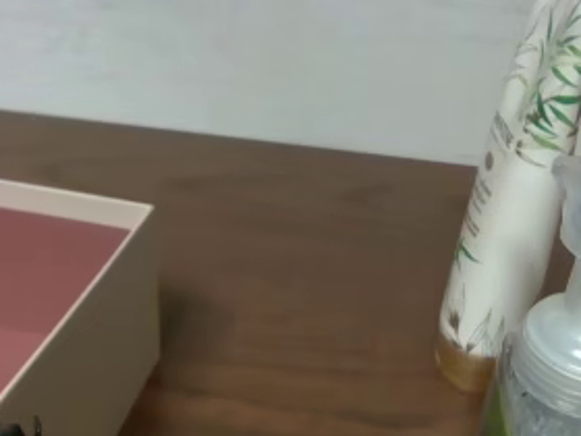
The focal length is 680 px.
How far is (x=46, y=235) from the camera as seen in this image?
33.4cm

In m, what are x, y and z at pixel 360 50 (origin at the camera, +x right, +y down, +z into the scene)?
(0.059, -0.139, 0.563)

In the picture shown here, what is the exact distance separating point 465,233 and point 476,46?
0.277 meters

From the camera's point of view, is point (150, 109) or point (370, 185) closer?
point (370, 185)

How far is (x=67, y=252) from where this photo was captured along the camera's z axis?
337 mm

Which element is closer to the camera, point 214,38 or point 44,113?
point 214,38

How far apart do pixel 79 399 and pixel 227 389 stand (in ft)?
0.320

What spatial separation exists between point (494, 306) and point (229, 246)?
0.664 feet

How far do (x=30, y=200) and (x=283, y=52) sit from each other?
0.300 m

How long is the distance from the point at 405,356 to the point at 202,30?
33.7 centimetres

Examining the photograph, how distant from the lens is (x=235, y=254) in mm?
457

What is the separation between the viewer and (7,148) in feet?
1.877

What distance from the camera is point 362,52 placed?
564 millimetres

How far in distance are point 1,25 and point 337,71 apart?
285mm

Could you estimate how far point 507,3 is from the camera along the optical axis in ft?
1.729

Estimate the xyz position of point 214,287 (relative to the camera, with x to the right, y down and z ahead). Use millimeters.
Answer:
(-45, 43, 422)

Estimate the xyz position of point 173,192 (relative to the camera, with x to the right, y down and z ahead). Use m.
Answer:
(-0.087, -0.019, 0.524)

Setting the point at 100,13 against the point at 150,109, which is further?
the point at 150,109

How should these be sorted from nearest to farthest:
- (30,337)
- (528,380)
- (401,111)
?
(528,380) → (30,337) → (401,111)

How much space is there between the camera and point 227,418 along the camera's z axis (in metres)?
0.328

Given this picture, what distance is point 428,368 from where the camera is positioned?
36.2 cm

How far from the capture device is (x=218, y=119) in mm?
611

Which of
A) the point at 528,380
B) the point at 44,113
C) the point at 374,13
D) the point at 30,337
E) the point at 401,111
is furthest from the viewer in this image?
the point at 44,113
